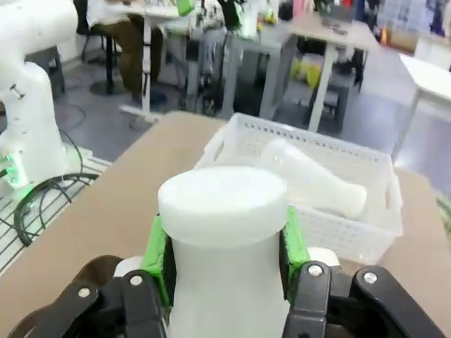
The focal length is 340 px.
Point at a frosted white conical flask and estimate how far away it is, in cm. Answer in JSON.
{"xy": [224, 214], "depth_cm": 11.0}
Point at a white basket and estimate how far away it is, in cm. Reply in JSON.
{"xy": [361, 240], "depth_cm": 40.1}
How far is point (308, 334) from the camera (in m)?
0.08
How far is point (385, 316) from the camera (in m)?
0.08
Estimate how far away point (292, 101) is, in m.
3.16
